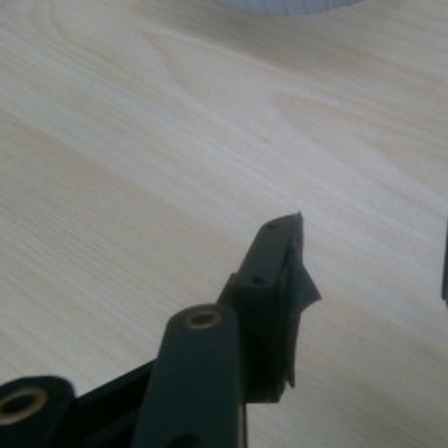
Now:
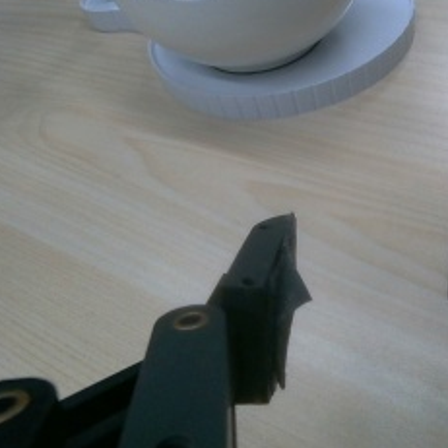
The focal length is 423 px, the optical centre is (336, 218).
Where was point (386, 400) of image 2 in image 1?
[402, 328]
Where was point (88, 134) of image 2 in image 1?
[103, 25]
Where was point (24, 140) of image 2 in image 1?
[38, 29]
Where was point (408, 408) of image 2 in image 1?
[421, 336]
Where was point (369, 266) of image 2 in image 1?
[396, 197]
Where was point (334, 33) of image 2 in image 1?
out of view
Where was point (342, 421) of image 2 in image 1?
[361, 343]
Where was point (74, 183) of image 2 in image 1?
[97, 85]
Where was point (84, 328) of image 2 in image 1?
[127, 241]
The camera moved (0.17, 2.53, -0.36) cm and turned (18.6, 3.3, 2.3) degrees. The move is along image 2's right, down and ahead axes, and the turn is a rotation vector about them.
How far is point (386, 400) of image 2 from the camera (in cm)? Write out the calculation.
Match in image 1: (402, 328)
Lens distortion: small
Corrected for the turn = (402, 328) rotated by (-18.6, -3.3, -2.3) degrees = (393, 490)
Shift in y = 490 − 400 = 90 px
Pixels from centre = 490 − 218 = 272 px
Depth = (focal length × move down − pixels from centre × move ahead) ÷ shift = (423 × 2.53 − 272 × (-0.36)) ÷ 90 = (1070.19 − (-97.92)) ÷ 90 = 1168.11 ÷ 90 = 13.0 cm
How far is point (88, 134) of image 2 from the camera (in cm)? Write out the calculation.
Match in image 1: (103, 25)
Lens distortion: small
Corrected for the turn = (103, 25) rotated by (-18.6, -3.3, -2.3) degrees = (87, 180)
Shift in y = 180 − 134 = 46 px
Pixels from centre = 180 − 218 = -38 px
Depth = (focal length × move down − pixels from centre × move ahead) ÷ shift = (423 × 2.53 − (-38) × (-0.36)) ÷ 46 = (1070.19 − 13.68) ÷ 46 = 1056.51 ÷ 46 = 23.0 cm
